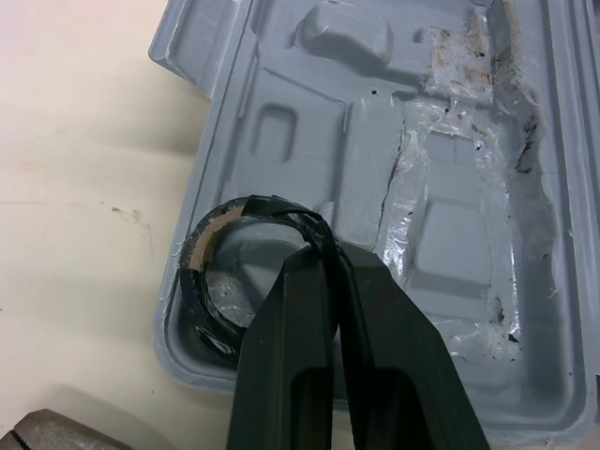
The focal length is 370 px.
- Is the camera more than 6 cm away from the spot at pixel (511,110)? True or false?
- true
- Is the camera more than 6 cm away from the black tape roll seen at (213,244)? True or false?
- true
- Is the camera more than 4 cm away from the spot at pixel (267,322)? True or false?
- true
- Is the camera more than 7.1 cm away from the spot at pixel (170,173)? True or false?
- true
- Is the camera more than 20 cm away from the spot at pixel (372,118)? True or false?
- false
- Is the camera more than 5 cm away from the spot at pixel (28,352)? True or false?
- true
